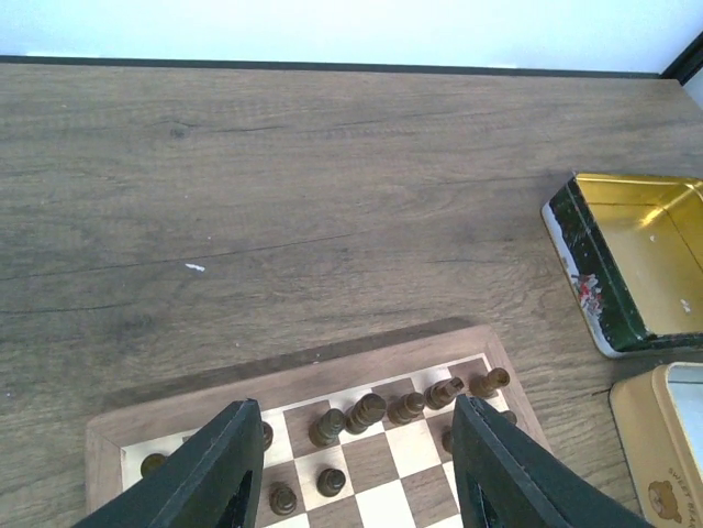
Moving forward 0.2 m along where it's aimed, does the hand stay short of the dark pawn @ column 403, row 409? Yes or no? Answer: No.
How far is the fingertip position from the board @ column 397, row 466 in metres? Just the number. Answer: 0.203
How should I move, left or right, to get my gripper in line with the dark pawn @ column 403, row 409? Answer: right
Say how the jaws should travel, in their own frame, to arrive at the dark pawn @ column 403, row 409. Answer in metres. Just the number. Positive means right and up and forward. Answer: [0.029, -0.121, 0.134]
